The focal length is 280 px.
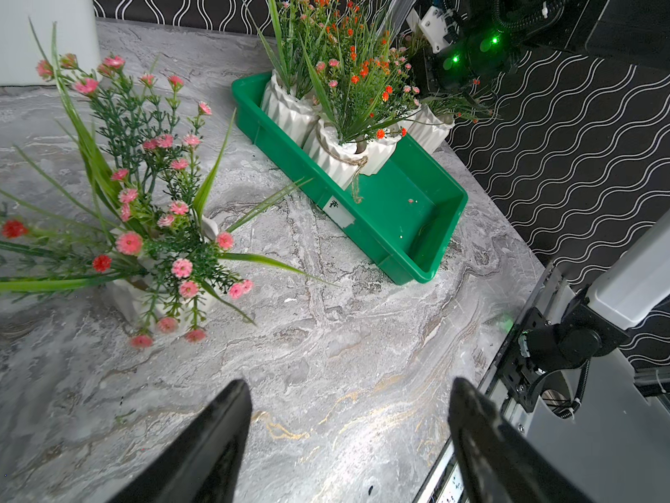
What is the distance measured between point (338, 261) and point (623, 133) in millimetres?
612

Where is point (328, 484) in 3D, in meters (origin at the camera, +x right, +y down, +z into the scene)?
(-0.006, 0.210, 0.282)

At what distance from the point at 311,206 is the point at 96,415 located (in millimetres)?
304

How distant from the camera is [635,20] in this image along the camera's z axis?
27.8cm

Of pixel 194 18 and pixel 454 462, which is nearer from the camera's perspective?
pixel 454 462

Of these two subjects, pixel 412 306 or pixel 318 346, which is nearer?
pixel 318 346

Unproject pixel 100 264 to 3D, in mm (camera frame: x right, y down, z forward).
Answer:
(-146, 7, 185)

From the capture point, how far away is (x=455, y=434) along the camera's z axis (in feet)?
0.31

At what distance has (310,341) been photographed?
335 millimetres

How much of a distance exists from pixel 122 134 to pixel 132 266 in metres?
0.08

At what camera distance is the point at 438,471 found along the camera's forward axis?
1.086 feet

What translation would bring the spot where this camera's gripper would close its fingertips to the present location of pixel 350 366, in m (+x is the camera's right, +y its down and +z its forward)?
(0.013, 0.082, 0.245)

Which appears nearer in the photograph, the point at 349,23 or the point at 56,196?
the point at 56,196

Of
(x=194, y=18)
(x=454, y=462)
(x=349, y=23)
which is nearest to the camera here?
(x=454, y=462)

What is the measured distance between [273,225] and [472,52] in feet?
1.24

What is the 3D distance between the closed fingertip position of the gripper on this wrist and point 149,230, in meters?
0.17

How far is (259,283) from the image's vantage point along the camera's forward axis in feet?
1.12

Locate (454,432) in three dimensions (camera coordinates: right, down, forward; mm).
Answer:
(40, 56, 95)

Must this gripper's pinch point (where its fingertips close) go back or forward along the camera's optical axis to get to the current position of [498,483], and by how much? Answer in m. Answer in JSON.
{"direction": "back", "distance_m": 0.025}

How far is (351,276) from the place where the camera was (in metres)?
0.40

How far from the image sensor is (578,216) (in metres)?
0.60

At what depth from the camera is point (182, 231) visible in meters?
0.19

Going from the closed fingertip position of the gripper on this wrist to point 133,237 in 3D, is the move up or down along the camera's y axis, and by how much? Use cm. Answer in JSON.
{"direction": "up", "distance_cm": 5.3}

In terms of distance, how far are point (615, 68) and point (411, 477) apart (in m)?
0.73

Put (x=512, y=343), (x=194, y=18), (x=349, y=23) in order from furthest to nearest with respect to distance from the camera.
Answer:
(x=194, y=18) → (x=512, y=343) → (x=349, y=23)

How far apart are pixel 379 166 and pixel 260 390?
368mm

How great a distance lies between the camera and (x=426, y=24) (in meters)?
0.43
